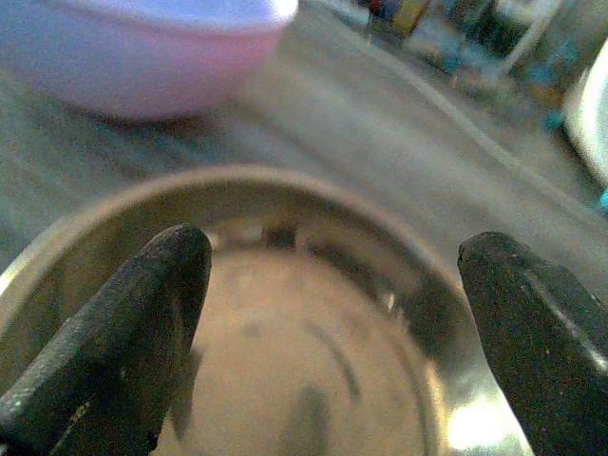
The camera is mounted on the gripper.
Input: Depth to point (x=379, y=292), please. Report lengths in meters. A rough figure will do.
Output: Close to 0.16m.
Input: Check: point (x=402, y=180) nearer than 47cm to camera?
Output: Yes.
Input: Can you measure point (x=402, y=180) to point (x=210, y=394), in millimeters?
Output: That's roughly 155mm.
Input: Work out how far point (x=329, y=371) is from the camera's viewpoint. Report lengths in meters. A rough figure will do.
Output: It's about 0.13m away.
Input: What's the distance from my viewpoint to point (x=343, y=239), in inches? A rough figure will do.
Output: Roughly 6in from the viewpoint.
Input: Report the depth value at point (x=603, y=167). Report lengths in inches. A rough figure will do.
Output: Depth: 12in.
